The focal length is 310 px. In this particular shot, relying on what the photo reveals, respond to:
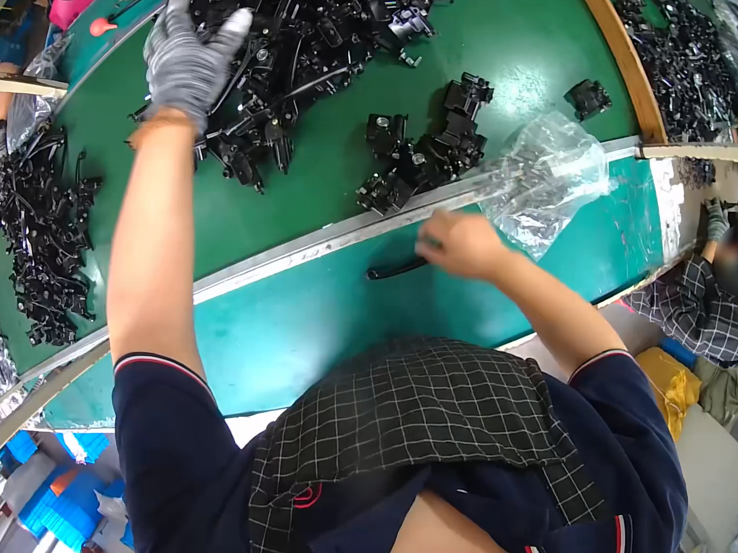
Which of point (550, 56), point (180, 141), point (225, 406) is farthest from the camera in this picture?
point (225, 406)

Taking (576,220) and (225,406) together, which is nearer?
(576,220)

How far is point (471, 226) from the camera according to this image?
36.0 centimetres

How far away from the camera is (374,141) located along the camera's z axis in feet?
1.33

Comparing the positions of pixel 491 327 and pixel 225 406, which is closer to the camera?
pixel 491 327

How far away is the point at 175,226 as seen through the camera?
0.20 m

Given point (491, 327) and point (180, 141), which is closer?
point (180, 141)

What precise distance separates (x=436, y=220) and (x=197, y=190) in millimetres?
385

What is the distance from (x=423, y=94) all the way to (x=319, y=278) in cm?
34.3

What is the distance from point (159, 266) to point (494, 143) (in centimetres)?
47.6

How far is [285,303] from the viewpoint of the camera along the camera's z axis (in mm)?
512

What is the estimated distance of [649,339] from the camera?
1.36m

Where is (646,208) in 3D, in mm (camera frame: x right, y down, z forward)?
(595, -146, 446)

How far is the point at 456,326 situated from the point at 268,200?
1.230 ft

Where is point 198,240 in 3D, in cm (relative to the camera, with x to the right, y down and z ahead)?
(-29.3, -6.2, 47.2)

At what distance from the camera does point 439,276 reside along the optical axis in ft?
1.61

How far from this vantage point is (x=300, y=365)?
0.55m

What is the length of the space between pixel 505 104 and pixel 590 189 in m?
0.19

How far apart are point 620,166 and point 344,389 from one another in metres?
0.62

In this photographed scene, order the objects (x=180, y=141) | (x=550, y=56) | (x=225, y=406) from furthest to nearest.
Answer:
(x=225, y=406) > (x=550, y=56) > (x=180, y=141)

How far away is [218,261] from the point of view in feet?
1.59

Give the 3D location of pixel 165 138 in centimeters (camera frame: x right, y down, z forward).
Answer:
(-15.6, -10.6, 18.2)

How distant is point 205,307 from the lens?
0.51 meters
